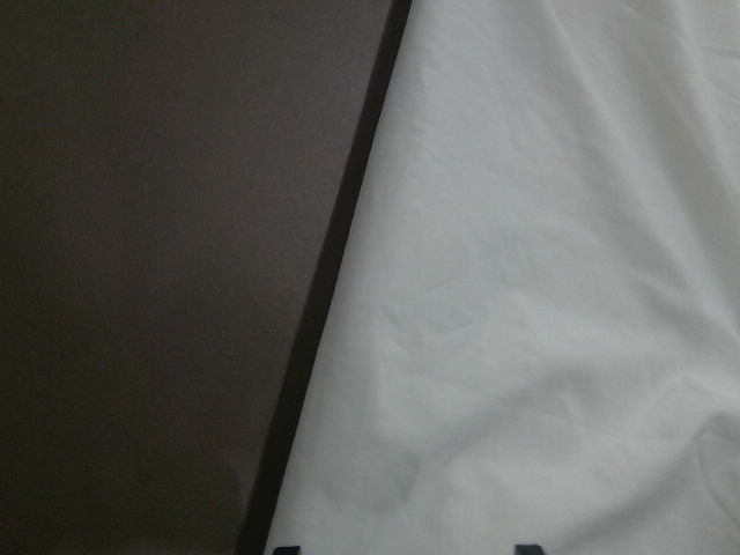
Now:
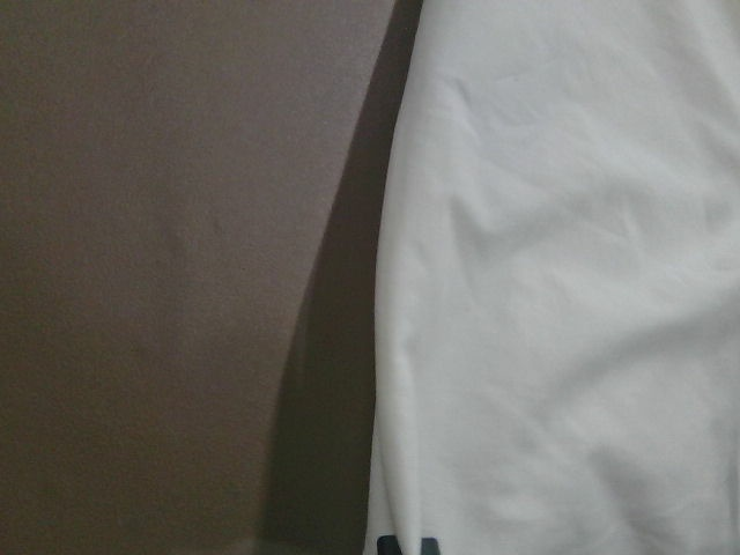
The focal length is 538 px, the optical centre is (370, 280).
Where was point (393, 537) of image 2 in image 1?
out of view
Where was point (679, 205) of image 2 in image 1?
[622, 372]
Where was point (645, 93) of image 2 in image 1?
[586, 264]
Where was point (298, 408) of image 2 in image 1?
out of view
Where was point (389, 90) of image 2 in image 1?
[321, 313]
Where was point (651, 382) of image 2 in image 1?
out of view
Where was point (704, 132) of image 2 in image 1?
[647, 292]
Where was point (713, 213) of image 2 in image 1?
[658, 373]
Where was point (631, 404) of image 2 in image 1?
out of view
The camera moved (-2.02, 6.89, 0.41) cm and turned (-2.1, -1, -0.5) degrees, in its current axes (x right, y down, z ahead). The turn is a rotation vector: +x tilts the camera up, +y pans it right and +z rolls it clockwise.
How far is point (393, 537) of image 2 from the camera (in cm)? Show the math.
Match in image 1: out of view, so can't triangulate
Depth ≈ 14.6 cm
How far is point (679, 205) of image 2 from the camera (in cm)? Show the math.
Match in image 1: (622, 372)
Lens distortion: small
Without the rotation = (622, 372) rotated by (2.1, 1, 0.5) degrees = (631, 355)
Disparity in y = 355 - 205 = 150 px
Pixels from centre = 355 - 280 = 75 px
Depth = (focal length × move down - pixels from centre × move ahead) / disparity = (538 × 6.89 - 75 × 0.41) / 150 = (3706.82 - 30.75) / 150 = 3676.07 / 150 = 24.5 cm
